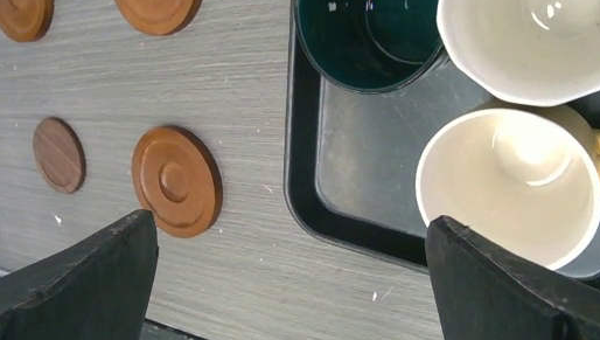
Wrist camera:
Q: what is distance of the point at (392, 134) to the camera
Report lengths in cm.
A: Somewhere near 36.2 cm.
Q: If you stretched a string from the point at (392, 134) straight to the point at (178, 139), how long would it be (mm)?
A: It's about 206 mm.
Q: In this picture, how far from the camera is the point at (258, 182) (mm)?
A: Roughly 440 mm.
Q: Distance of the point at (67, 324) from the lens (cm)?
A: Estimated at 9.2 cm.
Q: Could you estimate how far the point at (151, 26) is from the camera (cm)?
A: 44.6 cm.
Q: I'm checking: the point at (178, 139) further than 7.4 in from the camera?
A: yes
